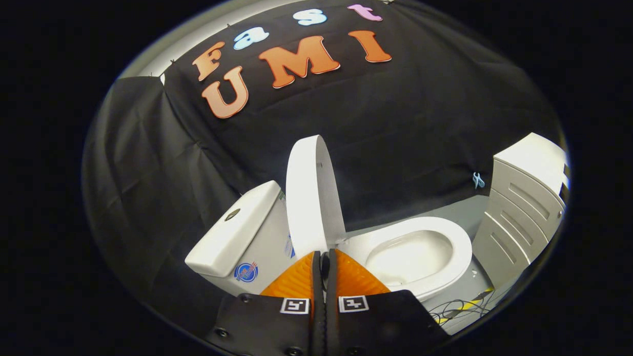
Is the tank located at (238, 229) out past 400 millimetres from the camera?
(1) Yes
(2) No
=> (2) No
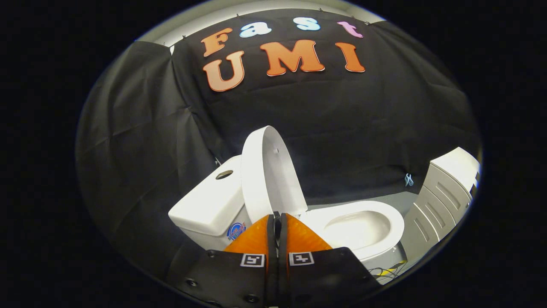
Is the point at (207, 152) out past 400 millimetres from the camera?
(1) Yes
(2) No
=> (1) Yes
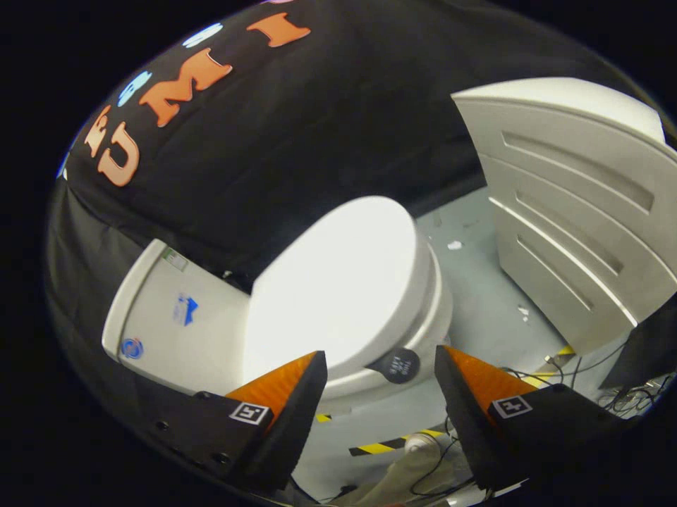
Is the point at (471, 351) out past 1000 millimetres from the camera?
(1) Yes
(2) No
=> (2) No
